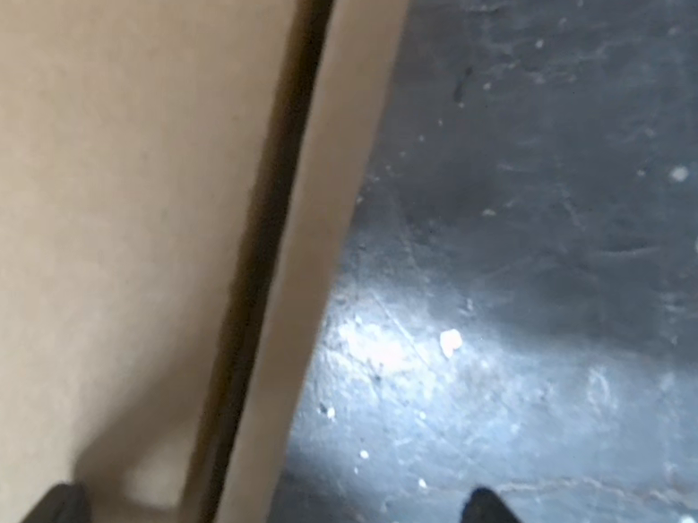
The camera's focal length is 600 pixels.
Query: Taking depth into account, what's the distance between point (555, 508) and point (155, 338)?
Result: ~9.9 cm
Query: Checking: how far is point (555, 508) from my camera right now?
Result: ~14.5 cm
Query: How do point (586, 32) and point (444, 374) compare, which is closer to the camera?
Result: point (586, 32)
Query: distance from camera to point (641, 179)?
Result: ~11.8 cm
